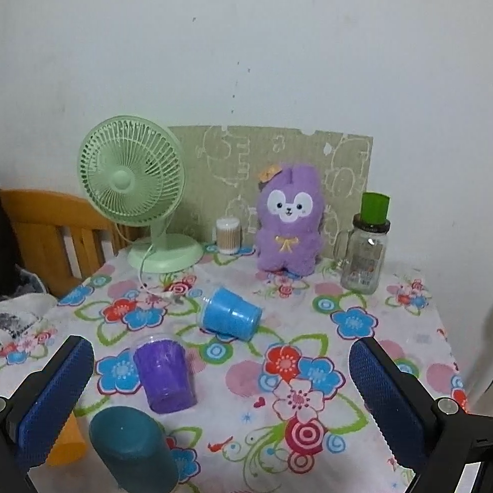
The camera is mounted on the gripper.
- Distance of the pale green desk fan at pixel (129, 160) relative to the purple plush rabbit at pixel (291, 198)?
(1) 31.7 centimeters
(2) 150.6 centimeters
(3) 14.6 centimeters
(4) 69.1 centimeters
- 1
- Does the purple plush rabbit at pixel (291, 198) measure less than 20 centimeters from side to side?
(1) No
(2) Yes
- 2
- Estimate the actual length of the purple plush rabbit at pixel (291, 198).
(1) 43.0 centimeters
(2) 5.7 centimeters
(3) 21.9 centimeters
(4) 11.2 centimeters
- 3
